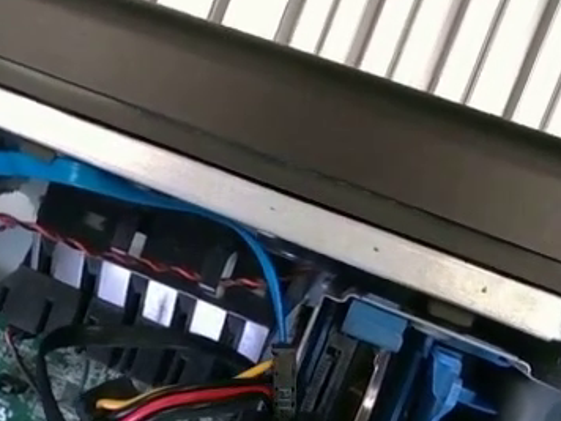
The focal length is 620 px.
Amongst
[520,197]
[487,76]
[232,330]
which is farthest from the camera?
[487,76]

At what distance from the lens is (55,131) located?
173mm

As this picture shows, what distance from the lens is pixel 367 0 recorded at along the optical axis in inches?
13.55

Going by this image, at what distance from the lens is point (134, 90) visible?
0.553 ft

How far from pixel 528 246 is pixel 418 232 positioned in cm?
2.6

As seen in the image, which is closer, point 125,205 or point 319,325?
point 319,325

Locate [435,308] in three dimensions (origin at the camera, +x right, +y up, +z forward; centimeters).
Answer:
(4.0, -2.6, 16.4)

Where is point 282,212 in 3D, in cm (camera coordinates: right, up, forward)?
(0.0, -0.1, 16.3)

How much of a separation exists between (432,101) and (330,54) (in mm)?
191

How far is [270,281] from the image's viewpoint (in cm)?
22.0

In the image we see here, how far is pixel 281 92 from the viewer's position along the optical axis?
16.4cm

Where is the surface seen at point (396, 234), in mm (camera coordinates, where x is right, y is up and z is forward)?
(29, -6, 160)

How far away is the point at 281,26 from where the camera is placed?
35.1 cm

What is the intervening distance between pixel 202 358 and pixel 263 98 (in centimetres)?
11.9

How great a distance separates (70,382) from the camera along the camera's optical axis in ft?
1.067

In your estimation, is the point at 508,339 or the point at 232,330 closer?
the point at 508,339

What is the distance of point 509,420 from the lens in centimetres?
20.2

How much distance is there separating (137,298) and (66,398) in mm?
120

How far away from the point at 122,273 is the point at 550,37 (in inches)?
9.70

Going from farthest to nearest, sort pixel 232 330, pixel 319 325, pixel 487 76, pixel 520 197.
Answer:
1. pixel 487 76
2. pixel 232 330
3. pixel 319 325
4. pixel 520 197

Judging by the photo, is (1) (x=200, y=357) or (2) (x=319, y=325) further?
(1) (x=200, y=357)

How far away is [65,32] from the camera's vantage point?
172mm

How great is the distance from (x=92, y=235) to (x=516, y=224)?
0.520 ft
